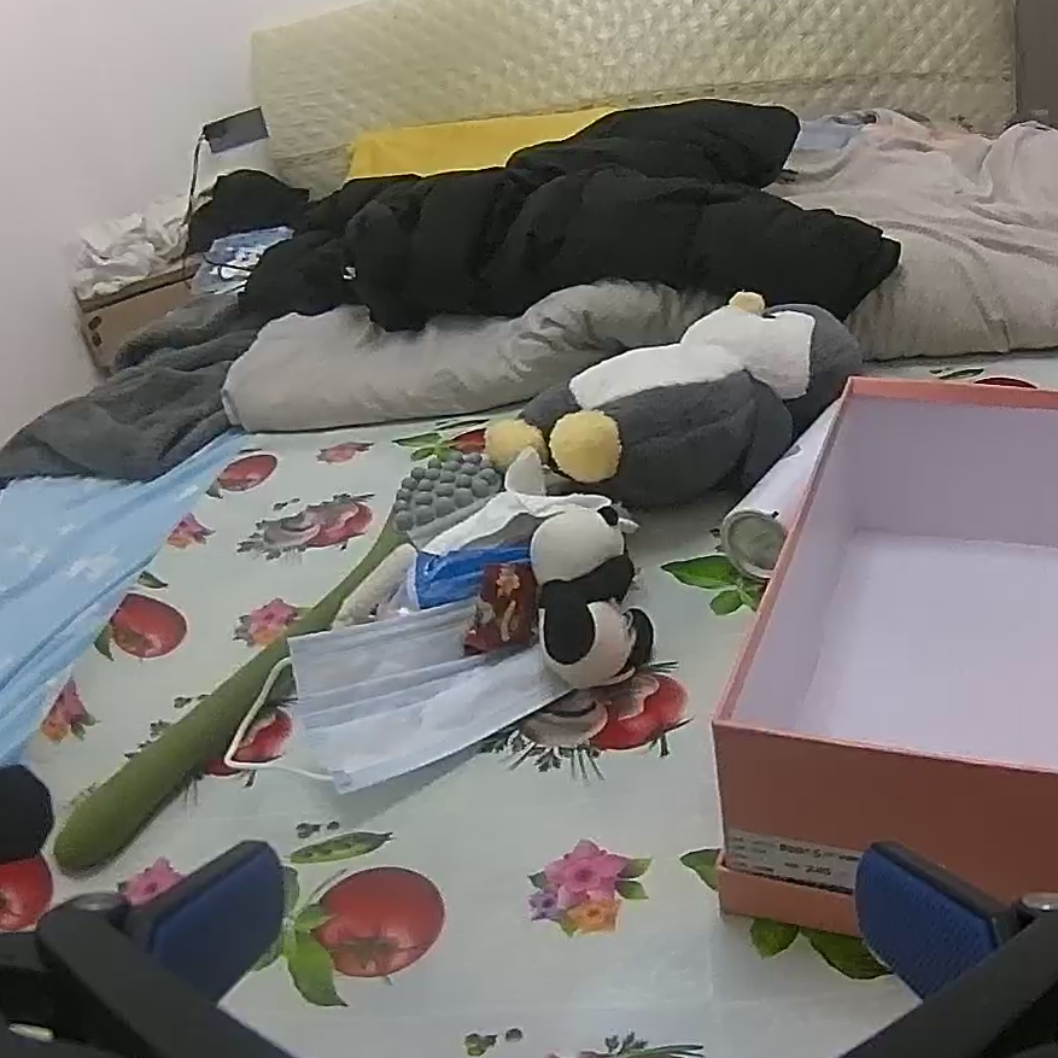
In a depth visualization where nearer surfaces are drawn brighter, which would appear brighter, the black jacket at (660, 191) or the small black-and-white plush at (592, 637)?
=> the small black-and-white plush
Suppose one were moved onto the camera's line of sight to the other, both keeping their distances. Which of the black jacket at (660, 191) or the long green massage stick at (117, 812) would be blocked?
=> the black jacket
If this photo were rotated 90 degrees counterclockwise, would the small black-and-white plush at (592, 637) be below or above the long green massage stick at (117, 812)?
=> above
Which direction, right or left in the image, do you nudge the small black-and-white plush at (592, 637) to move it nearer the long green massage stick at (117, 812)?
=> left
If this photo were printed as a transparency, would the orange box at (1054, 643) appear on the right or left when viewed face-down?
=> left
